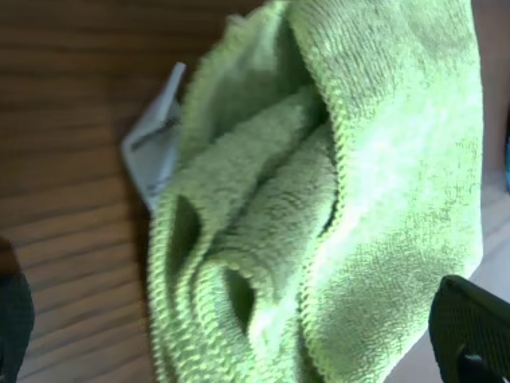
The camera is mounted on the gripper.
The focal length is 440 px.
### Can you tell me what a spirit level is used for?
A spirit level is used to check whether a surface is perfectly horizontal or vertical.

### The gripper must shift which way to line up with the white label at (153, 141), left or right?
Looks like left.

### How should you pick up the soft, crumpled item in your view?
Pinch a raised fold gently between your fingers and lift slowly so it doesn't slip or snag.

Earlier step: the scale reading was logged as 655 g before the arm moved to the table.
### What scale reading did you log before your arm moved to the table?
The logged scale reading was 655 g.

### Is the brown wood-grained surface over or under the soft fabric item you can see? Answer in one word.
Under

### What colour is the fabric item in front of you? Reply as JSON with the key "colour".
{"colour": "light green"}

